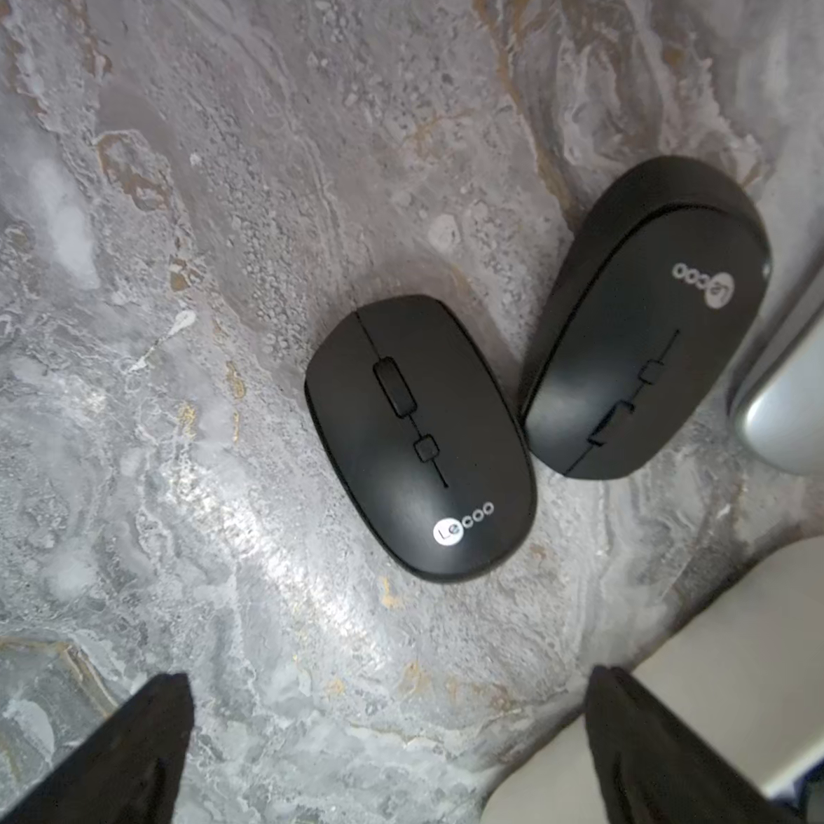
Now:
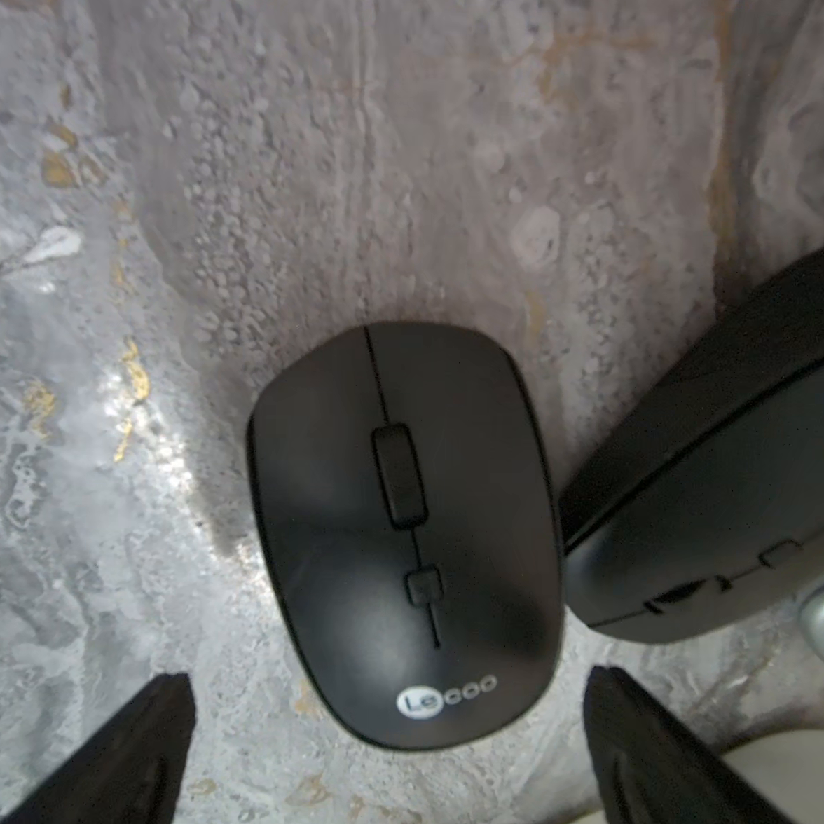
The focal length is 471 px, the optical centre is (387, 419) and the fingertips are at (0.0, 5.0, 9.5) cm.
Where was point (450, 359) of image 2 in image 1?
[409, 314]
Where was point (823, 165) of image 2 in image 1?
[606, 133]
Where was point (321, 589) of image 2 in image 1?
[368, 471]
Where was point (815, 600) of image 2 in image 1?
[738, 417]
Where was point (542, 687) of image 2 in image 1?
[531, 508]
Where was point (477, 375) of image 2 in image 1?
[425, 318]
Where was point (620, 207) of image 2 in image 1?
[488, 199]
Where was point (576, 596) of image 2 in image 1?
[542, 451]
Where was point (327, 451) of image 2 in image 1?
[351, 385]
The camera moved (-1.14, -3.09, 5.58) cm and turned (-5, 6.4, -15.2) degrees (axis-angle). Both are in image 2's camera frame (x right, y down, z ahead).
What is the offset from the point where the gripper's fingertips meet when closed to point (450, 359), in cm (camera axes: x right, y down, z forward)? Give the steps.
In image 1: (409, 314)
Lens distortion: small
Corrected for the turn = (409, 314) rotated by (5, -6.4, 15.2) degrees = (390, 273)
Shift in y = 273 − 359 = -86 px
Pixels from centre = 273 − 419 = -146 px
Depth = (focal length × move down − pixels from centre × move ahead) ÷ shift = (471 × (-3.09) − (-146) × 5.58) ÷ (-86) = (-1455.39 − (-814.68)) ÷ (-86) = -640.71 ÷ (-86) = 7.5 cm
Right of the camera = (x − centre x) × depth ÷ focal length = (450 − 387) × 7.5 ÷ 471 = 1.0 cm
Down from the camera = (y − centre y) × depth ÷ focal length = (359 − 419) × 7.5 ÷ 471 = -1.0 cm
Offset = (right, down, depth) − fingertips = (1.0, -1.0, 7.5) − (0.0, 5.0, 9.5) = (1.0, -6.0, -2.0) cm
Between the fingers? no
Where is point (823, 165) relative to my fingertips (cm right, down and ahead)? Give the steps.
In image 1: (606, 133)
Lens distortion: small
Corrected for the turn = (606, 133) rotated by (5, -6.4, 15.2) degrees = (626, 154)
Shift in x = 626 − 823 = -197 px
Pixels from centre = 626 − 387 = 239 px
Depth = (focal length × move right − pixels from centre × move ahead) ÷ shift = (471 × (-1.14) − 239 × 5.58) ÷ (-197) = (-536.94 − 1333.62) ÷ (-197) = -1870.56 ÷ (-197) = 9.5 cm
Right of the camera ≈ 8.8 cm
Down from the camera ≈ -4.8 cm
Offset = (right, down, depth) − fingertips = (8.8, -4.8, 9.5) − (0.0, 5.0, 9.5) = (8.8, -9.8, 0.0) cm
Between the fingers? no
